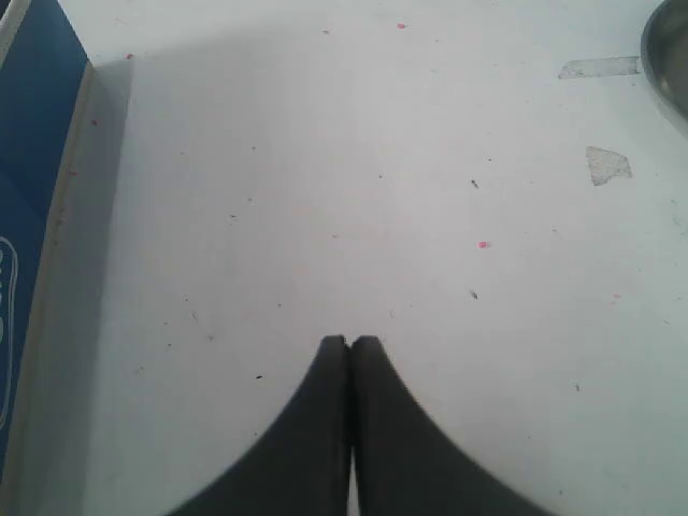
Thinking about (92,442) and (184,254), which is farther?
(184,254)

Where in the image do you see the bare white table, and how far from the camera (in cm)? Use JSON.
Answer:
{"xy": [321, 194], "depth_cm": 30.4}

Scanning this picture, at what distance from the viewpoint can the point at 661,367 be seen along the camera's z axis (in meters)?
0.217

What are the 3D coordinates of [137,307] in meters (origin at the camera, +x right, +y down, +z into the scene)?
(-0.104, 0.038, 0.269)

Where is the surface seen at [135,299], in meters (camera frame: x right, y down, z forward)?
(-0.106, 0.034, 0.273)

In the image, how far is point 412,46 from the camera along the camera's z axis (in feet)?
1.286

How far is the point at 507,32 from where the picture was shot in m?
0.385

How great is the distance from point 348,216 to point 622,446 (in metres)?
0.162

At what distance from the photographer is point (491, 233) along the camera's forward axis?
0.885ft

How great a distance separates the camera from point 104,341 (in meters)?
0.259

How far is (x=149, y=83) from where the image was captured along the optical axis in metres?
0.403

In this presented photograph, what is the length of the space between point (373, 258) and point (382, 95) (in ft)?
0.457

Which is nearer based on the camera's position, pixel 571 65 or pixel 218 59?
pixel 571 65

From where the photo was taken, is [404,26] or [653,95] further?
[404,26]

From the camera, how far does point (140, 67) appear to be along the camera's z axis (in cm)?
41.9

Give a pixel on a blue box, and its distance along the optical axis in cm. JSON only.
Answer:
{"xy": [33, 161], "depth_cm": 31.2}

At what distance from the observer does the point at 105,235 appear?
305 mm

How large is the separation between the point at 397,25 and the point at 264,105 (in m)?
0.129
